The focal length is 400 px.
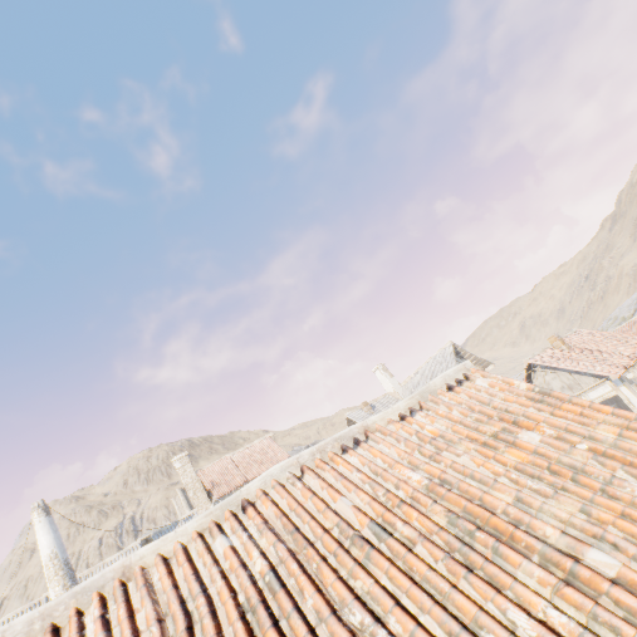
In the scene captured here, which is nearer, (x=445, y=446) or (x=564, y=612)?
(x=564, y=612)

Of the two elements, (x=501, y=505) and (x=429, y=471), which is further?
(x=429, y=471)

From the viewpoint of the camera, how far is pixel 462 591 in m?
2.83

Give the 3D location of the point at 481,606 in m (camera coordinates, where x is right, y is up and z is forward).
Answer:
(1.12, -2.01, 2.71)

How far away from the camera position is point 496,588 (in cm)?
281

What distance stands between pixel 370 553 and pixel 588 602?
4.84 feet

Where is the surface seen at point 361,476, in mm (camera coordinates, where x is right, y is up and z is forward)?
(436, -1687, 4122)

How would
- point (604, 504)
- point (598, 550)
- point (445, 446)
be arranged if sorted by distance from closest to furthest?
point (598, 550) → point (604, 504) → point (445, 446)

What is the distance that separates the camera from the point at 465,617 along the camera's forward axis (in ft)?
8.70

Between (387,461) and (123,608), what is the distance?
109 inches

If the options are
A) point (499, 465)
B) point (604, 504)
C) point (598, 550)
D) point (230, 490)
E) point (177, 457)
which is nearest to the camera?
point (598, 550)

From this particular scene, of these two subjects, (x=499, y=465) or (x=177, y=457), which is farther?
(x=177, y=457)

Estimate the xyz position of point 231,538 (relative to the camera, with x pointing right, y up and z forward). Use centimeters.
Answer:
(-84, -212, 365)

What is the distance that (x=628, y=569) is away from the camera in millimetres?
2778

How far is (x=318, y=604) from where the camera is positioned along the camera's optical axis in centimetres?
284

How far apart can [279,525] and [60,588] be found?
17.9 m

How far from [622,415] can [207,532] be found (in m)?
4.50

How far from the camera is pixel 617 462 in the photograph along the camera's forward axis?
3713 mm

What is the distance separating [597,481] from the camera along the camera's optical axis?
354 centimetres

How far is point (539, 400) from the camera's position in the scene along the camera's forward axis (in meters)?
4.93

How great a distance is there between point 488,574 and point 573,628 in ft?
1.86

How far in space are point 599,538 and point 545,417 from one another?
164cm

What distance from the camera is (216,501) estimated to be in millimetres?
29232
